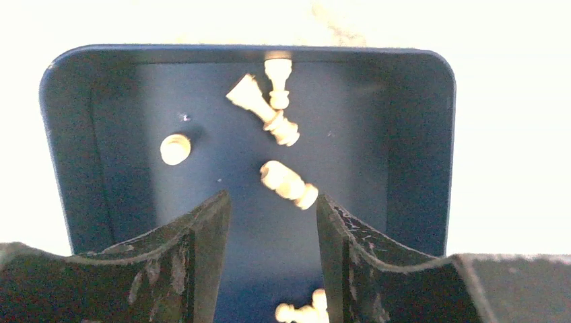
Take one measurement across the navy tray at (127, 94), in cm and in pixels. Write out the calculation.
Actual size: about 18.4 cm
Opposite edges: (58, 181), (449, 186)
Size in pixels = sqrt((449 - 58)^2 + (186 - 181)^2) = 391 px
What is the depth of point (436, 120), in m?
0.163
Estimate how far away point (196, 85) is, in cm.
16.5
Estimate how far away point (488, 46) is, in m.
0.223
